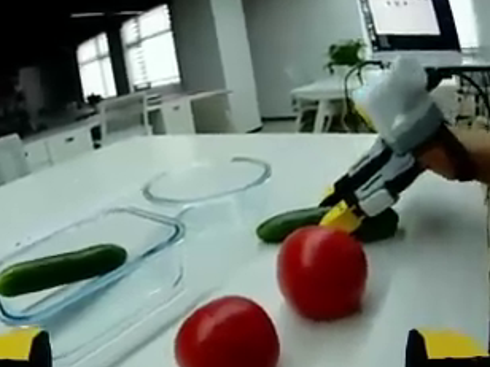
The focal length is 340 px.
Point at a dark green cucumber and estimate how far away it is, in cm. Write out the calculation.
Location: (274, 229)
Opposite edges: (260, 237), (321, 208)
Apparent size = √((321 − 260)² + (237 − 208)²) = 68 px
True size ≈ 7.6 cm
Distance = focal length × true size / apparent size = 340 × 7.6 / 68 = 38.0 cm
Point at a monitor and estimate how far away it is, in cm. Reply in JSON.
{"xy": [409, 18], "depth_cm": 81.7}
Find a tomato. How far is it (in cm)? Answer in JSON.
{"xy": [228, 343], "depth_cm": 17.2}
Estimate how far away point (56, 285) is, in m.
0.28
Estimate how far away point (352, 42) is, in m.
2.68
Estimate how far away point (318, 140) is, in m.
0.80
